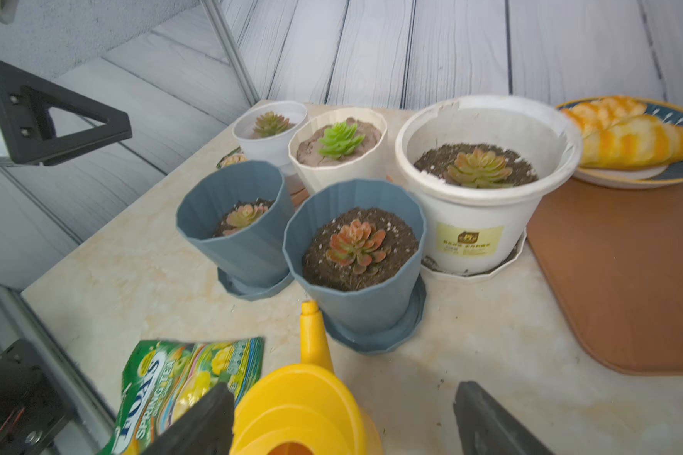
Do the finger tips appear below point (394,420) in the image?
no
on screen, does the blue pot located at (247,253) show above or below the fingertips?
above
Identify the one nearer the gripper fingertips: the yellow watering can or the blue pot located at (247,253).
yellow watering can
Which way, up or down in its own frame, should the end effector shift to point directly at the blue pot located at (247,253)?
down
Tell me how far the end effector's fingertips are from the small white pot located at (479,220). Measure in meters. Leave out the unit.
0.207
